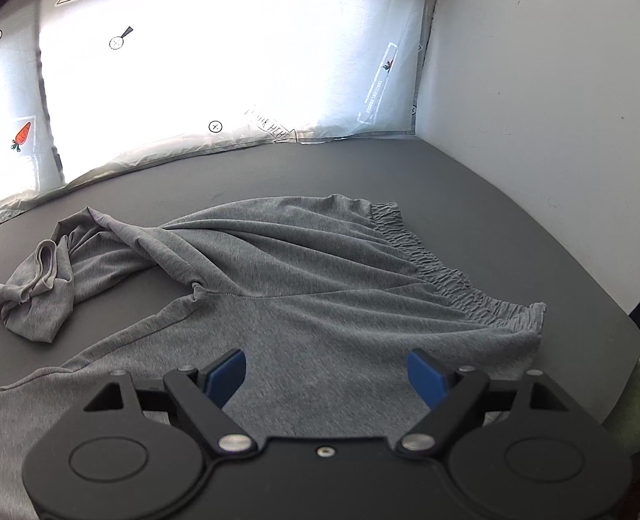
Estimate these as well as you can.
Looking through the camera, the gathered waistband at pixel 448,274 is about three hundred seventy millimetres away.
In the depth comparison of the grey trousers at pixel 306,287 and the dark table at pixel 469,186, the closer one is the grey trousers.
For point 184,166 versus point 339,322, the deeper object is point 184,166.
